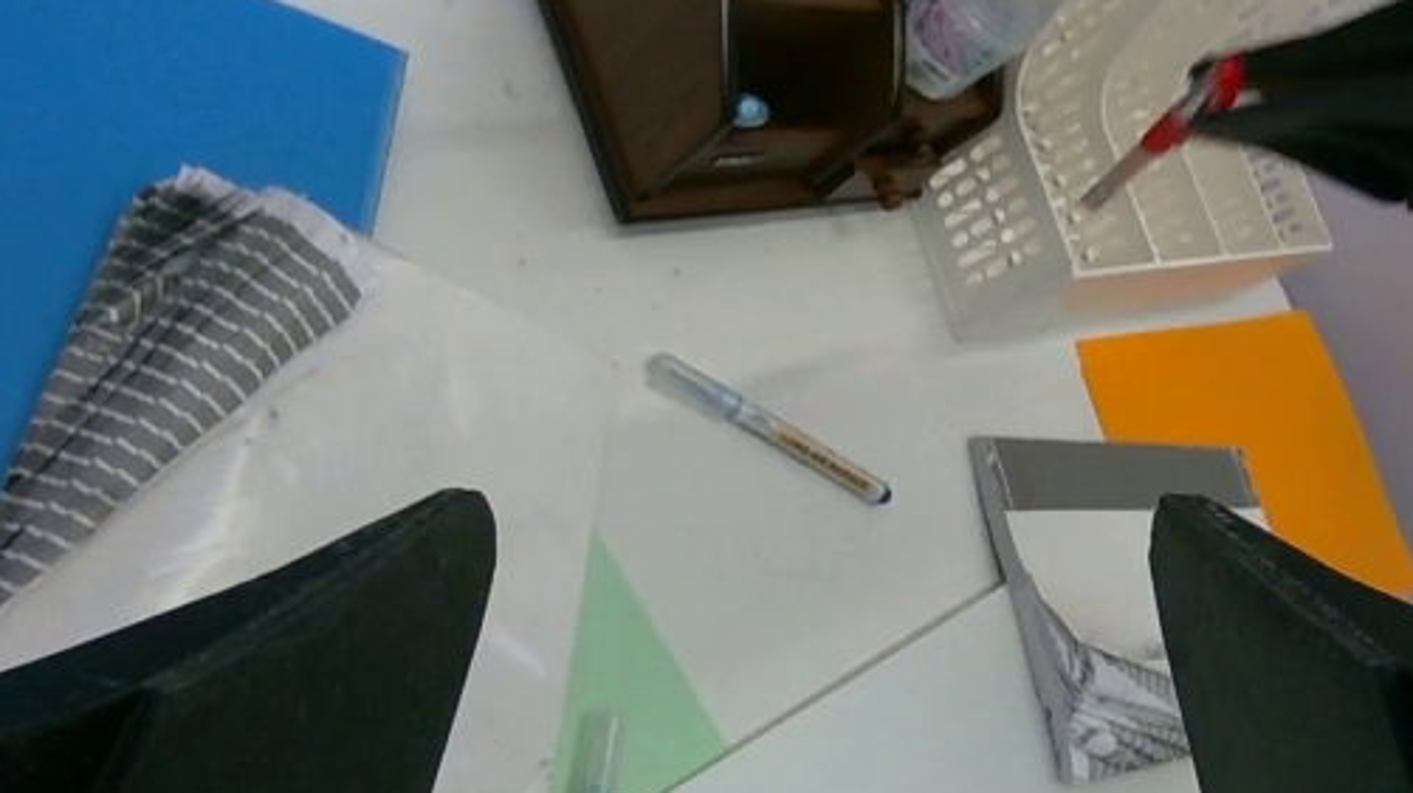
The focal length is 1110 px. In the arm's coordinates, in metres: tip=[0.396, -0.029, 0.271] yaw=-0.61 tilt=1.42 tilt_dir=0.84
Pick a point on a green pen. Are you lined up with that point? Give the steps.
Green pen: pixel (602, 729)
Where the gripper would land if lowered straight down: (295, 770)
Gap right in the picture: about 0.101 m
Gap up in the picture: about 0.025 m
Picture right, in the arm's axes = (cos(yaw), sin(yaw)) = (cos(-0.61), sin(-0.61)) = (0.820, -0.573)
Picture up, in the arm's axes = (-sin(yaw), cos(yaw)) = (0.573, 0.820)
Move = gap right * picture right + gap up * picture up = 0.101 * (0.820, -0.573) + 0.025 * (0.573, 0.820) = (0.097, -0.037) m
Target = tip + move = (0.396, -0.029) + (0.097, -0.037) = (0.493, -0.066) m
Length of the move = sqrt(0.097^2 + (-0.037)^2) = 0.104 m
Lined up (within 0.02 m)? 0.104 >= 0.02, so no
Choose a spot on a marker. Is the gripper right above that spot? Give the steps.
Marker: pixel (669, 376)
Where the gripper would land if lowered straight down: (295, 770)
Gap right in the picture: about 0.114 m
Gap up in the picture: about 0.176 m
Picture right, in the arm's axes = (cos(yaw), sin(yaw)) = (cos(-0.61), sin(-0.61)) = (0.820, -0.573)
Picture up, in the arm's axes = (-sin(yaw), cos(yaw)) = (0.573, 0.820)
Move = gap right * picture right + gap up * picture up = 0.114 * (0.820, -0.573) + 0.176 * (0.573, 0.820) = (0.194, 0.079) m
Target = tip + move = (0.396, -0.029) + (0.194, 0.079) = (0.590, 0.050) m
Length of the move = sqrt(0.194^2 + 0.079^2) = 0.209 m
Lined up (within 0.02 m)? 0.209 >= 0.02, so no
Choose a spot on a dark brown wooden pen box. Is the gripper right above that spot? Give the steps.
Dark brown wooden pen box: pixel (658, 32)
Where the gripper would land if lowered straight down: (295, 770)
Gap right in the picture: about 0.056 m
Gap up in the picture: about 0.284 m
Picture right, in the arm's axes = (cos(yaw), sin(yaw)) = (cos(-0.61), sin(-0.61)) = (0.820, -0.573)
Picture up, in the arm's axes = (-sin(yaw), cos(yaw)) = (0.573, 0.820)
Move = gap right * picture right + gap up * picture up = 0.056 * (0.820, -0.573) + 0.284 * (0.573, 0.820) = (0.209, 0.201) m
Target = tip + move = (0.396, -0.029) + (0.209, 0.201) = (0.605, 0.172) m
Length of the move = sqrt(0.209^2 + 0.201^2) = 0.290 m
Lined up (within 0.02 m)? 0.290 >= 0.02, so no
